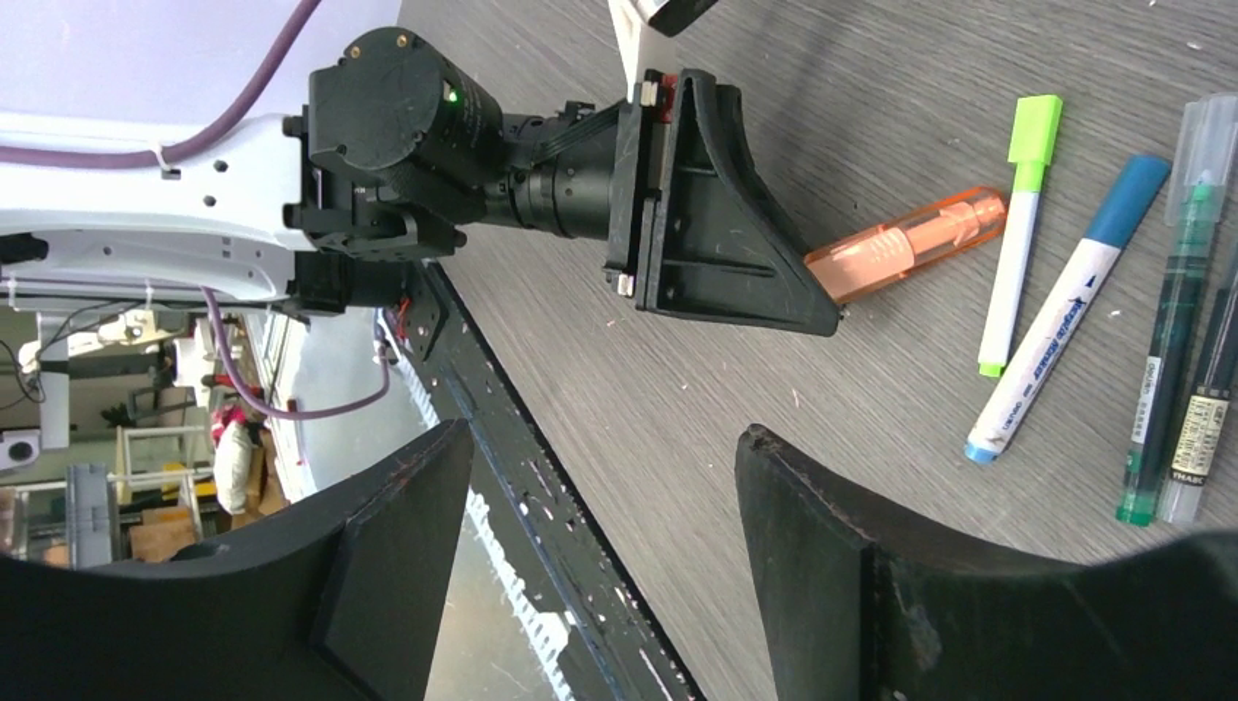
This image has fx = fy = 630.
After a top-bottom mirror of this image, would the blue cap at (1140, 178) sit in the right or left half?
[a] right
[b] left
[a] right
Between the claim that the blue cap at (1140, 178) is further left than the orange pen at (891, 249) and the claim that the orange pen at (891, 249) is further left than the blue cap at (1140, 178), which is mistaken, the first claim or the second claim?
[a] the second claim
[b] the first claim
[b] the first claim
Going straight to the orange pen at (891, 249) from the white-bodied pen at (1120, 215), does the wrist move toward the image's left or right side?
[a] right
[b] left
[b] left
